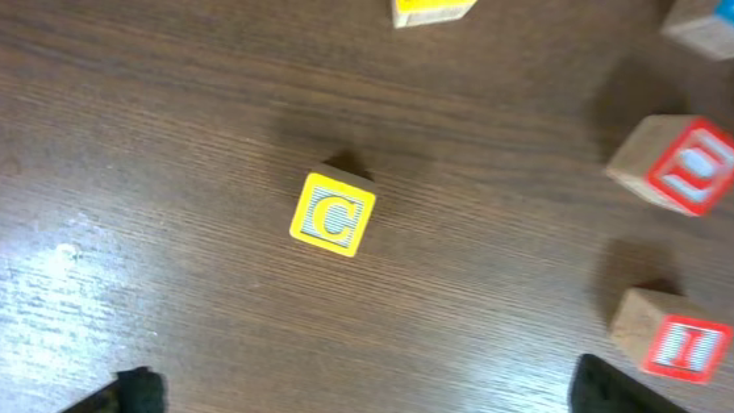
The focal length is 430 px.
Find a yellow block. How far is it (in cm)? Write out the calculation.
Pixel: (337, 199)
Opposite edges: (300, 198), (367, 221)
Apparent span = √((367 - 300)² + (221 - 198)²) = 71 px
True span ≈ 3.0 cm
Distance from the camera = focal length · true span / apparent span = 430 · 3.0 / 71 = 18.2 cm
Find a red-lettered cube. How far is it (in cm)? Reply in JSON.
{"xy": [679, 162], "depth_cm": 16.6}
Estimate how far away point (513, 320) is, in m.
0.222
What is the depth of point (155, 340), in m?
0.238
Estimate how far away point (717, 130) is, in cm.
16.1
